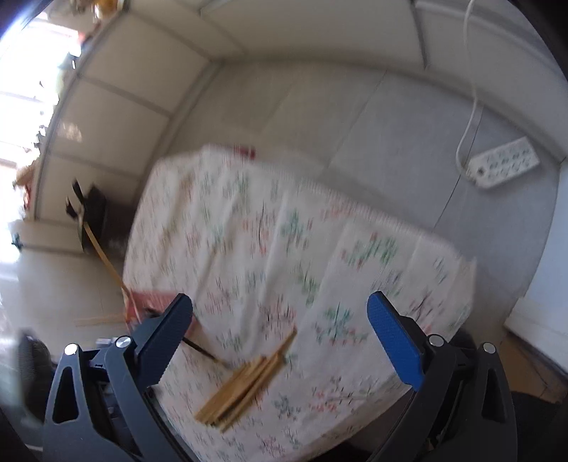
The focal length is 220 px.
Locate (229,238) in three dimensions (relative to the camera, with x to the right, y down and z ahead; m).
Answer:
(-0.069, 0.005, 0.292)

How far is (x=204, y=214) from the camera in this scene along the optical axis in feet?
1.10

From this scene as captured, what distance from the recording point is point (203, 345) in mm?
301

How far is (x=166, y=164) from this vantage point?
0.46m

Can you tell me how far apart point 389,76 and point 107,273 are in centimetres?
137.3

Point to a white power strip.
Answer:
[502, 161]

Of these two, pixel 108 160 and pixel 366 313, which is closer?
pixel 366 313

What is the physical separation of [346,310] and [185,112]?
1288 mm

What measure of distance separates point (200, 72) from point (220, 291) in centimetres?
122.5

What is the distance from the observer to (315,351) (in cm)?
20.3

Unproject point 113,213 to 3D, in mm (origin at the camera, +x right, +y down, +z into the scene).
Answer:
(-823, -107, 843)

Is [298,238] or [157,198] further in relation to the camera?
[157,198]

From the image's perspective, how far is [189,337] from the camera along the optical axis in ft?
1.05

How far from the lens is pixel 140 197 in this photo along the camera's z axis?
3.688 ft

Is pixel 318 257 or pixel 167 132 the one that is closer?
pixel 318 257

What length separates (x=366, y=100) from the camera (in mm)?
474

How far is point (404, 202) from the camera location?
405 millimetres

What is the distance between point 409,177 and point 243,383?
0.49 meters
